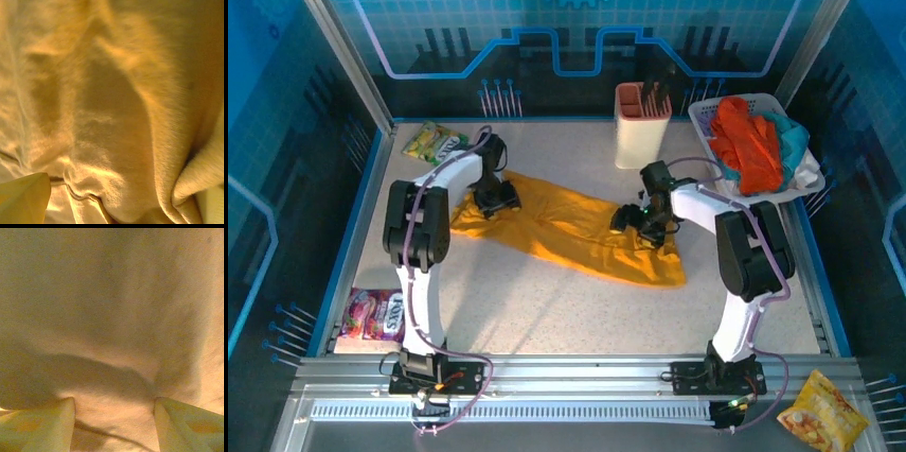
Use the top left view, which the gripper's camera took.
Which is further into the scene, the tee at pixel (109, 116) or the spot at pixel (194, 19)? The tee at pixel (109, 116) lies farther out.
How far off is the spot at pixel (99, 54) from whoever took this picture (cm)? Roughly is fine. Estimated at 8 centimeters.
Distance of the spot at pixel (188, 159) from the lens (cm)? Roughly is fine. 8 centimeters from the camera.
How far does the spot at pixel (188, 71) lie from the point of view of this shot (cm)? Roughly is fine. 7 centimeters or so.
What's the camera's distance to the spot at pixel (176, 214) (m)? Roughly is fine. It's roughly 0.09 meters from the lens.
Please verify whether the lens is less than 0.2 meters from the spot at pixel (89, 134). yes
